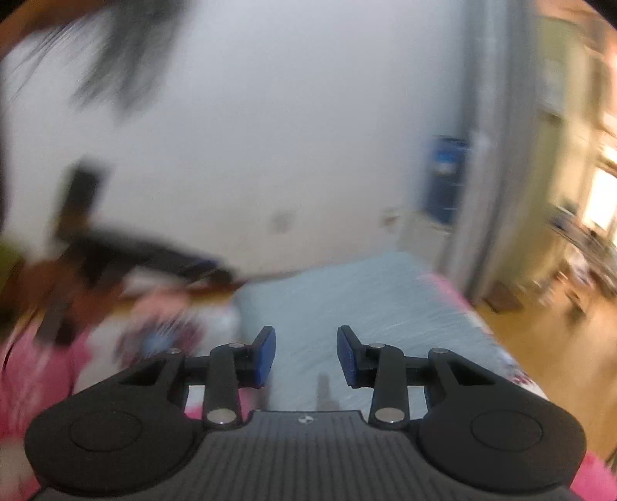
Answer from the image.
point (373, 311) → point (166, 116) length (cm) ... 89.8
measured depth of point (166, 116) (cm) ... 76.0
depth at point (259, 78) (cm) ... 79.3
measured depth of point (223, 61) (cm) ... 72.3
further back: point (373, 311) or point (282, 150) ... point (282, 150)
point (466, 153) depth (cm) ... 93.8
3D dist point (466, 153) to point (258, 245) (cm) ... 91.5
